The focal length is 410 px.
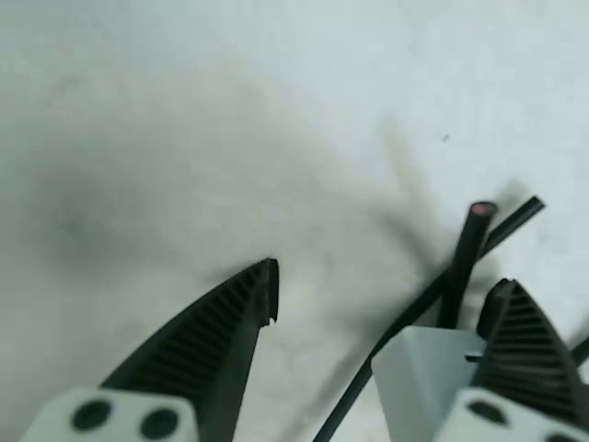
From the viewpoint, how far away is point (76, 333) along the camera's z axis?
138 mm

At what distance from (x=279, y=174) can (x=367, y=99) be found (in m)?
0.03

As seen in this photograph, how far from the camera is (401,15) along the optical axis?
9.7cm

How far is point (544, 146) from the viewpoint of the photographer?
0.363ft

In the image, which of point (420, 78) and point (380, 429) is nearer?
point (420, 78)

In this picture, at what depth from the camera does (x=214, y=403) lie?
0.272ft

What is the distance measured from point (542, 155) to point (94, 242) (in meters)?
0.13

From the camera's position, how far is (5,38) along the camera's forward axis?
0.328ft

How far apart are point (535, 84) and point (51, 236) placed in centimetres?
13.9

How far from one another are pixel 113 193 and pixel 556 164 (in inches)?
4.81

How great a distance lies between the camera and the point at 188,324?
9.7 cm

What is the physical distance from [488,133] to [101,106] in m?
0.10

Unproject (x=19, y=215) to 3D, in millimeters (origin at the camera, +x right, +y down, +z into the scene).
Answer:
(-82, -2, 120)

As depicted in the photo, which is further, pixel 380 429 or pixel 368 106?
pixel 380 429

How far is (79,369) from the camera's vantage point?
5.65 inches

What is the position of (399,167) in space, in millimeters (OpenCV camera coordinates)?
(26, -15, 113)

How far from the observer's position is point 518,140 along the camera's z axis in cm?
11.0

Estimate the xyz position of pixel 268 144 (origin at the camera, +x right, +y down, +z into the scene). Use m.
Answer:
(-0.009, -0.021, 0.111)

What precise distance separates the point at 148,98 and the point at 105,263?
53 mm

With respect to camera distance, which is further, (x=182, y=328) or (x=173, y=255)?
(x=173, y=255)

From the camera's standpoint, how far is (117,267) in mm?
127
